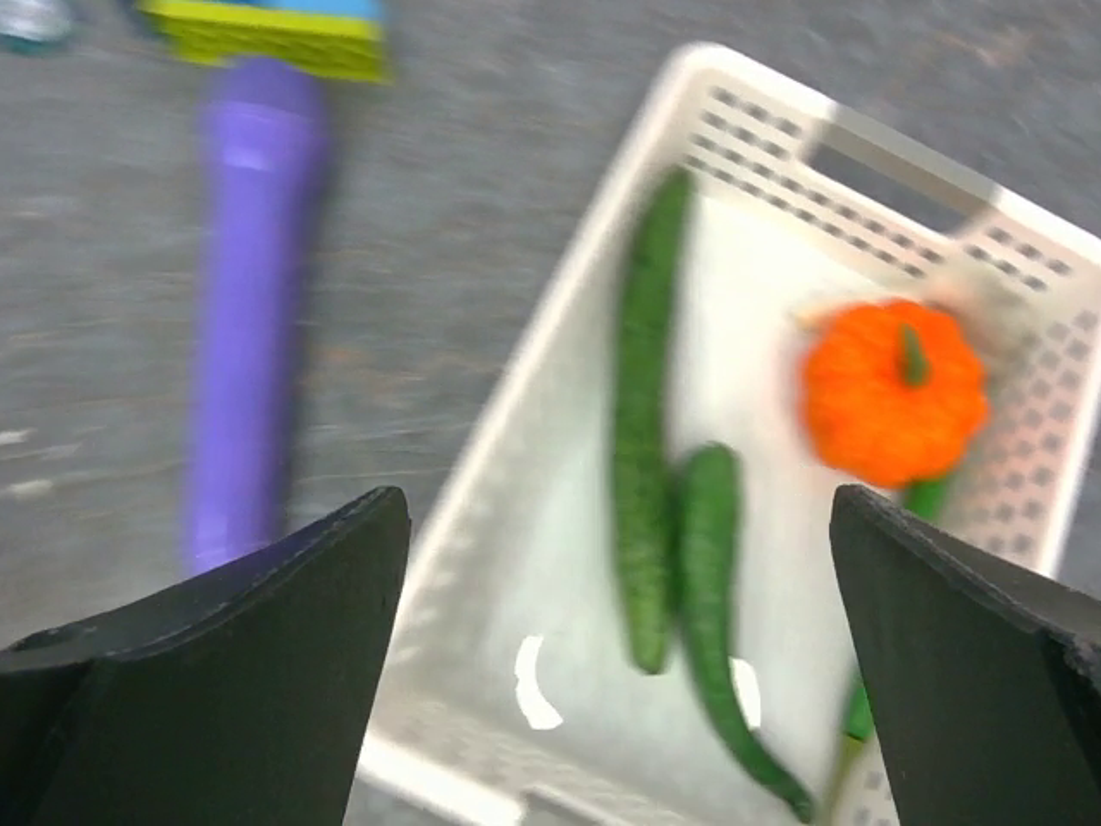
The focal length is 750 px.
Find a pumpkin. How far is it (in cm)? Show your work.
Position in the image: (895, 405)
Edges: (893, 300), (893, 487)
Size in the image = 487 - 300 = 187 px
Physical size ≈ 8.2 cm
Depth = focal length · physical size / size in the image = 750 · 8.2 / 187 = 32.9 cm
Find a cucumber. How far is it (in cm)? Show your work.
Position in the image: (642, 477)
Edges: (636, 666), (658, 186)
Size in the image = √((658 - 636)² + (666 - 186)²) = 481 px
Physical size ≈ 21.1 cm
Depth = focal length · physical size / size in the image = 750 · 21.1 / 481 = 32.9 cm
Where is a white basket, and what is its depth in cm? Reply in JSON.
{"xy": [525, 732], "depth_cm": 30.5}
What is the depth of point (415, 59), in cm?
37.2
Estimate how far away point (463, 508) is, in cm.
25.5
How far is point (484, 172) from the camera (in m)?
0.363
